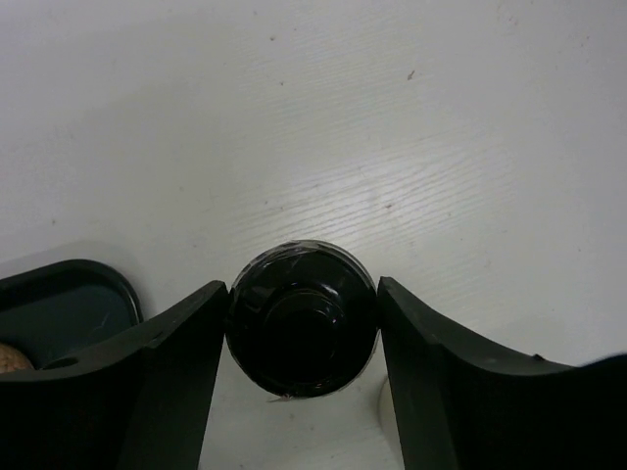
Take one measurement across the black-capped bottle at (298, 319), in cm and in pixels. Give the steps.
Real size ≈ 5.2 cm
Endpoints: (226, 319), (375, 319)
Size in the image = 375 - 226 = 149 px
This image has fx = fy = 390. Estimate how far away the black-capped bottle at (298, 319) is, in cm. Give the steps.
Depth = focal length · real size / size in the image = 390 · 5.2 / 149 = 13.6 cm
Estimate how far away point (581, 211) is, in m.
0.25
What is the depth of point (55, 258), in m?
0.24
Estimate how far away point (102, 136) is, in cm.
25.2
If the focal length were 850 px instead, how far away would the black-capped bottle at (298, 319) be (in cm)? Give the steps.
Depth = focal length · real size / size in the image = 850 · 5.2 / 149 = 29.7 cm
